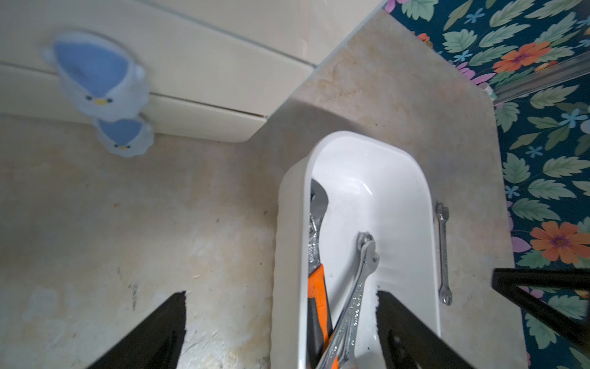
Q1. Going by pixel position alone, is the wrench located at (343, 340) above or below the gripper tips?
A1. Below

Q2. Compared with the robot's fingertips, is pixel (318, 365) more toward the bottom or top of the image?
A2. Bottom

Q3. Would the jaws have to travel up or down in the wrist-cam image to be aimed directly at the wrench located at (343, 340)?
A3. Down

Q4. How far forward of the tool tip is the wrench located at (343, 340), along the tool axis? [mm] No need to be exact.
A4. 56 mm

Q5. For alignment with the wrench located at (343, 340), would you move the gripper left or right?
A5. Right

